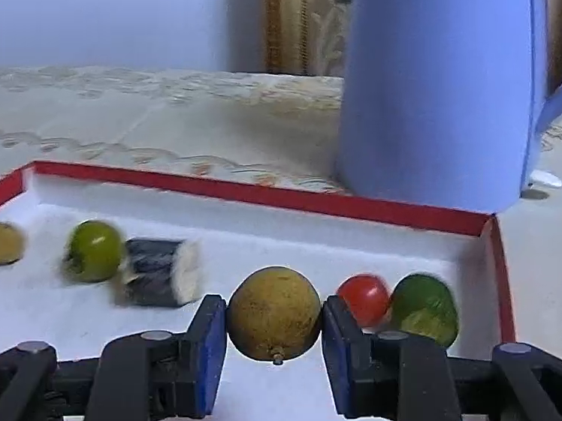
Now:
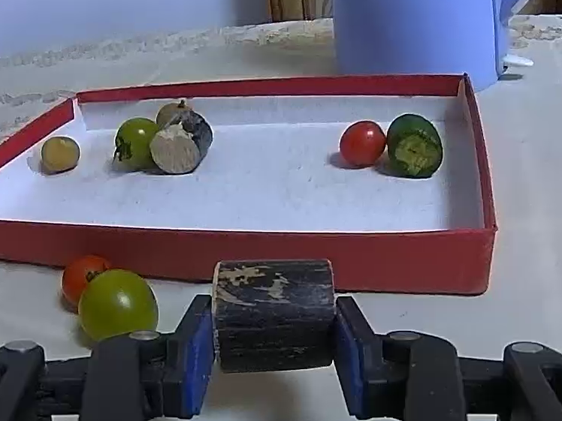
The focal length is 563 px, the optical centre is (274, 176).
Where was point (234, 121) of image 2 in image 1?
[210, 225]
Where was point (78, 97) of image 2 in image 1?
[32, 166]
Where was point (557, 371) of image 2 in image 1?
on the gripper
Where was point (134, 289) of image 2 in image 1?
out of view
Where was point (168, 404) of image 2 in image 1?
on the gripper
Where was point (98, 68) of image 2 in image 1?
[69, 107]
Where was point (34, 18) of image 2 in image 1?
[17, 22]
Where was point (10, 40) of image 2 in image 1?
out of view
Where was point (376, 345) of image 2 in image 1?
on the gripper
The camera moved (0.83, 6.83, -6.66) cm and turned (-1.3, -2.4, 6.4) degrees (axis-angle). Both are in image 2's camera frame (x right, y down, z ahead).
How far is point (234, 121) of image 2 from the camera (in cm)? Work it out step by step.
Match in image 1: (210, 225)
Lens distortion: small
With the camera's turn undone = (210, 225) rotated by (1.3, 2.4, -6.4) degrees = (239, 217)
Parallax in y = 217 - 121 = 96 px
Pixels from centre = 217 - 176 = 41 px
Depth = (focal length * move down - pixels from centre * move ahead) / parallax = (563 * 6.83 - 41 * (-6.66)) / 96 = (3845.29 - (-273.06)) / 96 = 4118.35 / 96 = 42.9 cm
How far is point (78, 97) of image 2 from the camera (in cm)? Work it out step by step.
Match in image 1: (32, 166)
Lens distortion: too large to triangulate
Depth ~ 44.6 cm
